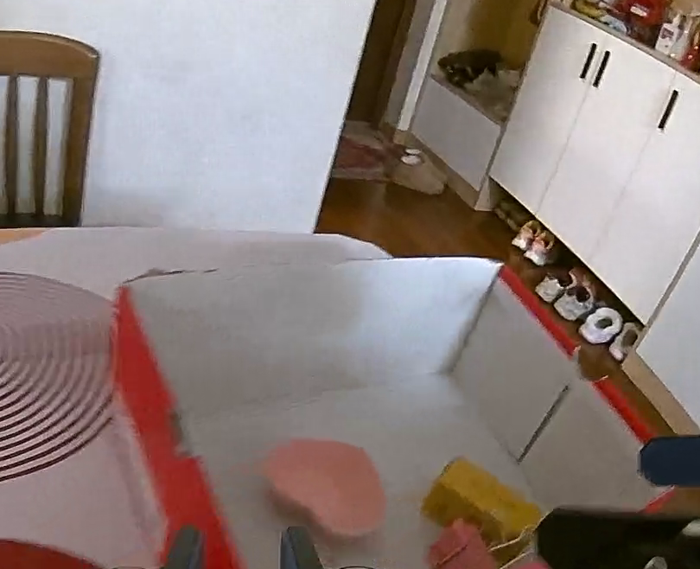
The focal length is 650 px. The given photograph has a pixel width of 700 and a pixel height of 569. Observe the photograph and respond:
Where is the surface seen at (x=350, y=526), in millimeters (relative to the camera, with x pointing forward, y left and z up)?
(347, -3, -135)

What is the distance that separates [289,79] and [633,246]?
1374mm

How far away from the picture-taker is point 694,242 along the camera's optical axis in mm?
1851

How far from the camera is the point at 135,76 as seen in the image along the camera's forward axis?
3.641 ft

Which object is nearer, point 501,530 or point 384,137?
point 501,530

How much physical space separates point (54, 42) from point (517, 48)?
2453mm

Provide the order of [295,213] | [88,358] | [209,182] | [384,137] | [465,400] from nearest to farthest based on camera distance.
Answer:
1. [88,358]
2. [465,400]
3. [209,182]
4. [295,213]
5. [384,137]

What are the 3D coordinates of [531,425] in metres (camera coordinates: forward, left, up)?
(0.450, -0.133, -0.098)

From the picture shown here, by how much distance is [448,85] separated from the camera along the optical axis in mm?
2926

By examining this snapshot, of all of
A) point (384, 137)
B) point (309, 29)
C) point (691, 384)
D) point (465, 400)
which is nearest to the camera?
point (465, 400)

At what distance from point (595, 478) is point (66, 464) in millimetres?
338

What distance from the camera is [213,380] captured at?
0.402 m

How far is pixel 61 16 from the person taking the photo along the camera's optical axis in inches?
38.60

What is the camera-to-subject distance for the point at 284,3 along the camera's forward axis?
1152 millimetres

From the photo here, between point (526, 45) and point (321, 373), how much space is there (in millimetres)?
2779

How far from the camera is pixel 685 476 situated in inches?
7.71

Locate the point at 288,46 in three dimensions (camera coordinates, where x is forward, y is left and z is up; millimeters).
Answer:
(1211, 106, 471)

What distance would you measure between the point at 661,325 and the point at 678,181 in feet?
1.540

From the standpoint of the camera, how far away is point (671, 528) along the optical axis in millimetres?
131

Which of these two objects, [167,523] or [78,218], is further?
[78,218]

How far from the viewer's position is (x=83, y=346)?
0.417m

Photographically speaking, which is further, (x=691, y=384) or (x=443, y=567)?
(x=691, y=384)

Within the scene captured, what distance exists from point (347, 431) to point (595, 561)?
30.3 cm
